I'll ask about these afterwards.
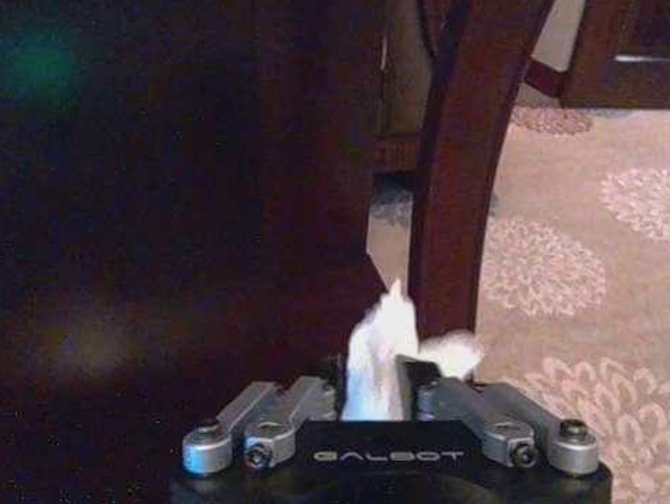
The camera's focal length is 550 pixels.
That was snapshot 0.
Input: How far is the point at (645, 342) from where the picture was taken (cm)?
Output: Around 90.9 cm
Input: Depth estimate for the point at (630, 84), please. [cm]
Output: Around 181.3 cm
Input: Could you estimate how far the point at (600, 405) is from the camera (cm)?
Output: Around 79.3 cm
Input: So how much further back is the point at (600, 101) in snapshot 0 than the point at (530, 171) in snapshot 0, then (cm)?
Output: Around 40.6 cm
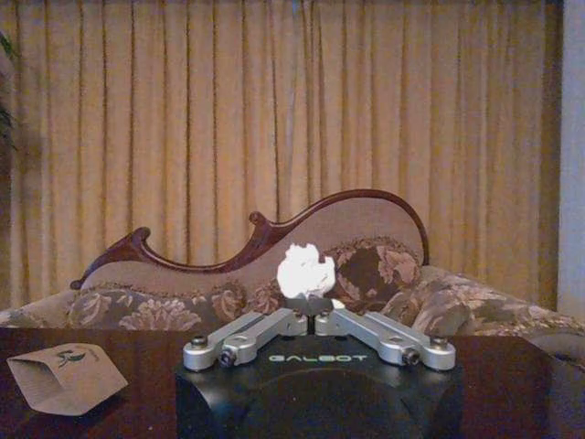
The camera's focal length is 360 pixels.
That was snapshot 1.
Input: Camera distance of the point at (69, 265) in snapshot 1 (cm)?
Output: Around 225.7 cm
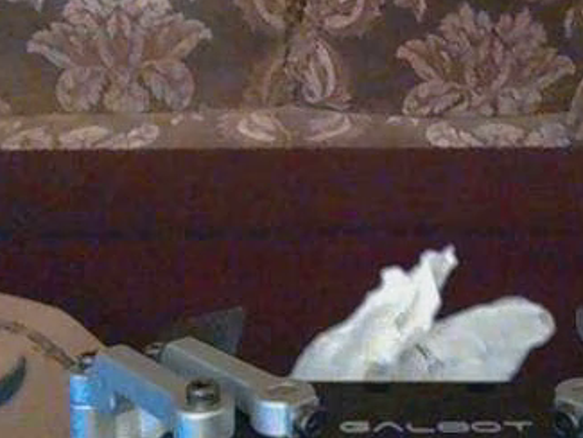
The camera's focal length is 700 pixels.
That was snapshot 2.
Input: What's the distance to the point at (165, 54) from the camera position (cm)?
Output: Around 126.5 cm
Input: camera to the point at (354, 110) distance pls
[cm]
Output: Around 123.9 cm
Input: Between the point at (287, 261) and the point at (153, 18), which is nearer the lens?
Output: The point at (287, 261)
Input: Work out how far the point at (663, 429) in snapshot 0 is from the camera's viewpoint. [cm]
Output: Around 76.0 cm
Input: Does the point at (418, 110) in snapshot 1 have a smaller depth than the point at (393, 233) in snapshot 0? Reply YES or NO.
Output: NO
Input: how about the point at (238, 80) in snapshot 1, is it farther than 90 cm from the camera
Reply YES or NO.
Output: YES
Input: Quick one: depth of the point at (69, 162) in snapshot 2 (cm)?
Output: Around 36.5 cm
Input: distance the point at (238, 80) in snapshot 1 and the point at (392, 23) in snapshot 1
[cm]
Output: Around 100.8 cm
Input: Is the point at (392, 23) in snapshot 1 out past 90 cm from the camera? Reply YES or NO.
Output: YES
